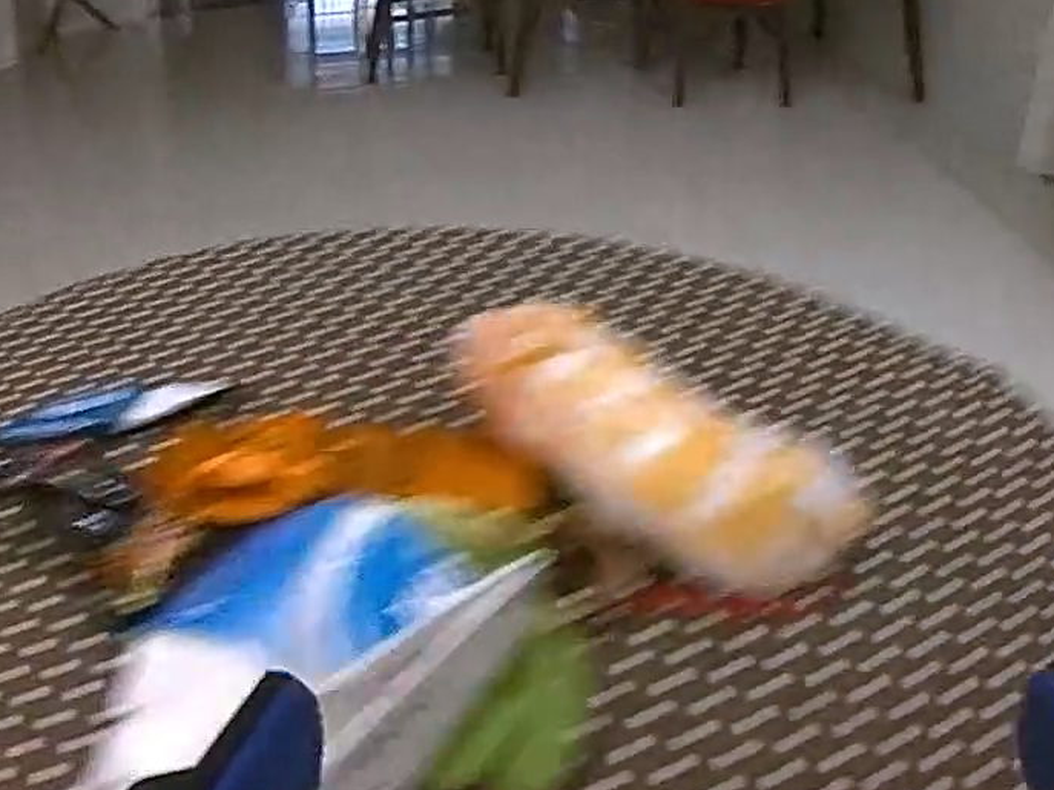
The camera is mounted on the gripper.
Q: The orange-and-white bag at <658, 454> is where the blue-and-white packet has to end up. Which way does it move, left or right?
A: right
Q: To place the orange-and-white bag at <658, 454> at the blue-and-white packet, would a person move it down or up in the picture?
A: down
Q: At a 0.09m opening, is the orange-and-white bag at <658, 454> narrow enough for the gripper fingers? Answer yes or no.
A: yes
